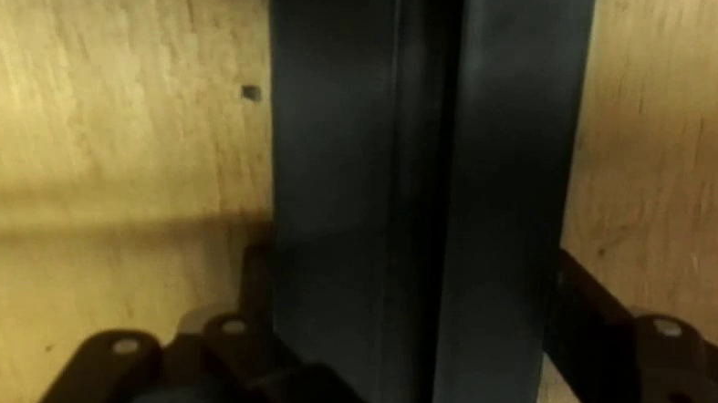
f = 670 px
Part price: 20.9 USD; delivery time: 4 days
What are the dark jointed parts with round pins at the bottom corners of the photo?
They look like the fingers of the gripper that carries the camera.
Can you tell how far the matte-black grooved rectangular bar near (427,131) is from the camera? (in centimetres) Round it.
15 centimetres
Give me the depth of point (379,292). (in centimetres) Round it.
15 centimetres
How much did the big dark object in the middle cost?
I can't tell its cost from the photo.
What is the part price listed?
The listed part price is 20.9 USD.
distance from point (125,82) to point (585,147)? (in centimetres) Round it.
11 centimetres
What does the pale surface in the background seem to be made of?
It seems to be made of wood, possibly plywood.
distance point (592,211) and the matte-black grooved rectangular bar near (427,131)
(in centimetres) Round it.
5 centimetres
